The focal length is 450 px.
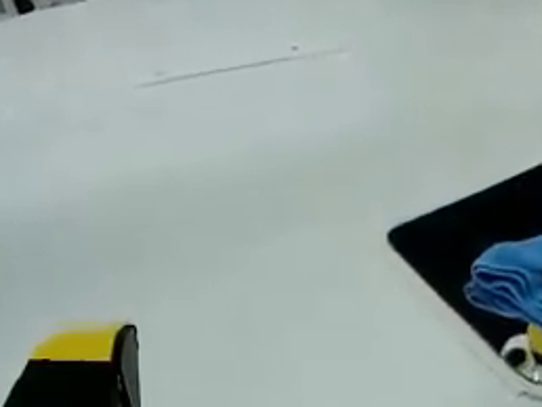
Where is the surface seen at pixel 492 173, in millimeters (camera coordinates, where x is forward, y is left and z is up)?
(376, -204, 26)

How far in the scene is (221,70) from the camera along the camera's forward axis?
0.606 meters

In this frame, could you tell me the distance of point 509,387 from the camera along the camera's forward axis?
0.215 meters

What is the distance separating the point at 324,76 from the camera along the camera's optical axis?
0.574 meters

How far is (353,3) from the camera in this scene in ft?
2.912

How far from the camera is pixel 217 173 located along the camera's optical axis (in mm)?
407

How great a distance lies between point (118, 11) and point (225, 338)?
0.933 meters

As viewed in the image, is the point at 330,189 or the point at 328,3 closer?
the point at 330,189

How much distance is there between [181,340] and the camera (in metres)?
0.269

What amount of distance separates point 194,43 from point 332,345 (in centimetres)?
59.5

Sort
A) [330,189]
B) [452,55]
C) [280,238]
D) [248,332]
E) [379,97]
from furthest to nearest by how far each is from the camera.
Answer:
[452,55] > [379,97] > [330,189] > [280,238] > [248,332]

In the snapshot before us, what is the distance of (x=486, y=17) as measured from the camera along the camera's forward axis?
0.801 meters

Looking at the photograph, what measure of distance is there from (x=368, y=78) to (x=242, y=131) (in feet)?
0.664

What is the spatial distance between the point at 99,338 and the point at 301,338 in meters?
0.180

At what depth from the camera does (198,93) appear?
0.548m

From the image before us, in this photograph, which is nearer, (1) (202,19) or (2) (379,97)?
(2) (379,97)

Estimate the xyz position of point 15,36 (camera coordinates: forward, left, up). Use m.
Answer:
(0.905, 0.651, 0.365)

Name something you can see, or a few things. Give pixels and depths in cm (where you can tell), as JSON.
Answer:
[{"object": "blue cloth", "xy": [524, 271], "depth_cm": 24.4}, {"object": "mirror", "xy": [486, 238]}]
